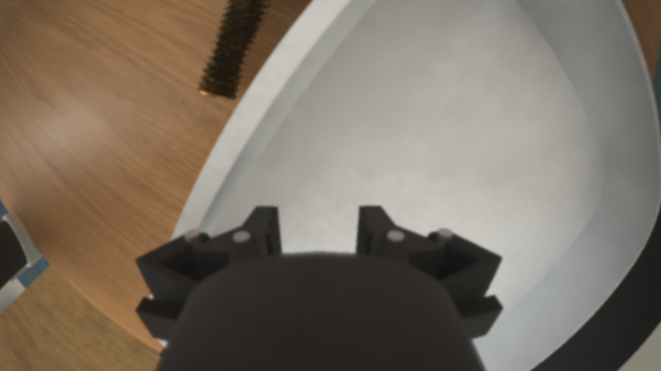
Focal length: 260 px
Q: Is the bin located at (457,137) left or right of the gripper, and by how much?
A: 3.0 inches to the right
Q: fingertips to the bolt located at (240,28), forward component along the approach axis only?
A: 1.2 inches
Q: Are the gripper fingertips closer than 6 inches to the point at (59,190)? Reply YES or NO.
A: NO
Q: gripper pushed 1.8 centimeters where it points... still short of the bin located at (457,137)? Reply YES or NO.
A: YES
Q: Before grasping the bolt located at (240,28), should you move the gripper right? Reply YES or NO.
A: NO
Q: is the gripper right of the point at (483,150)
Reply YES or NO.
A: NO
